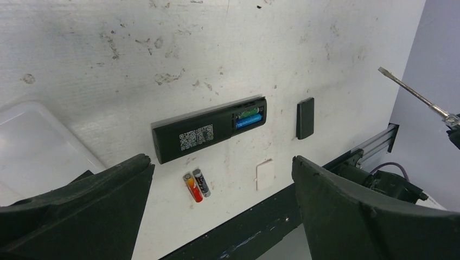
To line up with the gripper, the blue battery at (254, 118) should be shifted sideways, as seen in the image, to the left.
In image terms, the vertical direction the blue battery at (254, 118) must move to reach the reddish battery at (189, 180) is down.
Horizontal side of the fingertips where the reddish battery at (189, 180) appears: left
